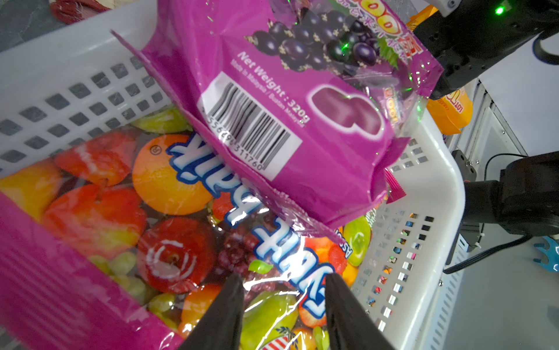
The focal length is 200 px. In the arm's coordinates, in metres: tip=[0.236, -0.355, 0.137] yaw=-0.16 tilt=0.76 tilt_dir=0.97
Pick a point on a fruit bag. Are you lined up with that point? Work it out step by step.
Fruit bag: pixel (297, 83)
Spot straight below the gripper: (259, 265)
Offset right in the picture ≈ -0.002 m
Offset up in the picture ≈ 0.085 m
Picture right, in the arm's axes = (cos(yaw), sin(yaw)) = (cos(-0.16), sin(-0.16)) = (0.987, -0.159)
Picture up, in the arm's axes = (-sin(yaw), cos(yaw)) = (0.159, 0.987)
Move = offset right · picture right + offset up · picture up = -0.002 · (0.987, -0.159) + 0.085 · (0.159, 0.987) = (0.012, 0.084) m
Target = tip + move = (0.236, -0.355) + (0.012, 0.084) = (0.248, -0.271) m
Distance to move = √(0.012² + 0.084²) = 0.085 m
Lined up (within 0.02 m)? 0.085 ≥ 0.02, so no
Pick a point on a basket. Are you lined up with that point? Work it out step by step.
Basket: pixel (78, 90)
Spot straight below the gripper: (259, 265)
Offset right in the picture ≈ -0.100 m
Offset up in the picture ≈ 0.089 m
Picture right, in the arm's axes = (cos(yaw), sin(yaw)) = (cos(-0.16), sin(-0.16)) = (0.987, -0.159)
Picture up, in the arm's axes = (-sin(yaw), cos(yaw)) = (0.159, 0.987)
Move = offset right · picture right + offset up · picture up = -0.100 · (0.987, -0.159) + 0.089 · (0.159, 0.987) = (-0.085, 0.104) m
Target = tip + move = (0.236, -0.355) + (-0.085, 0.104) = (0.151, -0.251) m
Distance to move = √((-0.085)² + 0.104²) = 0.134 m
Lined up (within 0.02 m)? 0.134 ≥ 0.02, so no
